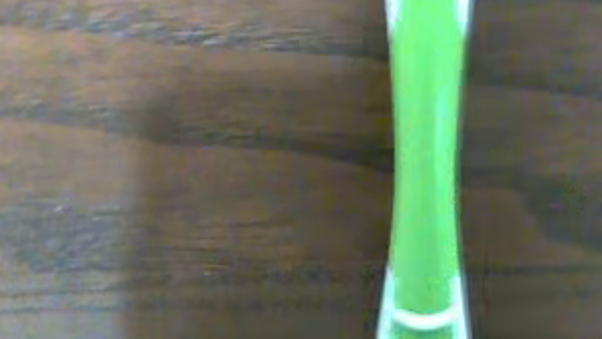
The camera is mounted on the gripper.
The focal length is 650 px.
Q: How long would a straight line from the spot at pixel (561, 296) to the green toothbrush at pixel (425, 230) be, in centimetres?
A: Measured point to point, the spot at pixel (561, 296) and the green toothbrush at pixel (425, 230) are 2.7 cm apart.
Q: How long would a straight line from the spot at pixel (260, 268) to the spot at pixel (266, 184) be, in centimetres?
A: Measured point to point, the spot at pixel (260, 268) and the spot at pixel (266, 184) are 1.3 cm apart.
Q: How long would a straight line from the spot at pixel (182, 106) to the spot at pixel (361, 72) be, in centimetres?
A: Measured point to point, the spot at pixel (182, 106) and the spot at pixel (361, 72) are 2.7 cm apart.
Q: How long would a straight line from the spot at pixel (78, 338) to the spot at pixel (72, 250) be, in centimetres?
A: Measured point to point, the spot at pixel (78, 338) and the spot at pixel (72, 250) are 1.4 cm apart.
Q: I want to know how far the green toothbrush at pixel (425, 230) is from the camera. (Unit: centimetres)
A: Relative to the camera, the green toothbrush at pixel (425, 230) sits at a depth of 8.5 cm.
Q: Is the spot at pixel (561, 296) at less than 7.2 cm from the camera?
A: No
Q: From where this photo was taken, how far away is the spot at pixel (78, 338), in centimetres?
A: The spot at pixel (78, 338) has a depth from the camera of 10.1 cm.
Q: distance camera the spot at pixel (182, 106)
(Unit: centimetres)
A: Seen from the camera, the spot at pixel (182, 106) lies at a depth of 9.8 cm.
